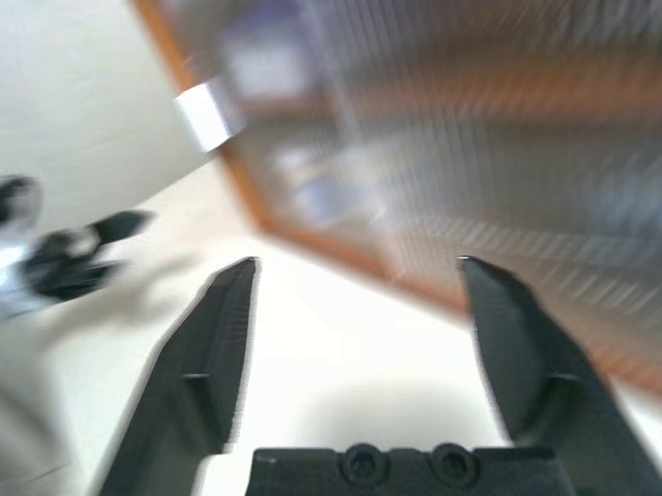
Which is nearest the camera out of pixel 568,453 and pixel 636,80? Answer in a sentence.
It's pixel 568,453.
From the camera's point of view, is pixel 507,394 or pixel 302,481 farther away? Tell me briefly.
Farther: pixel 507,394
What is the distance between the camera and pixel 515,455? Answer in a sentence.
It's about 6.2 cm away.
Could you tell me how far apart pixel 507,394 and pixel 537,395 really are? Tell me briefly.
About 1.0 cm.
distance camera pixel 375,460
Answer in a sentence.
It's roughly 6.2 cm from the lens.
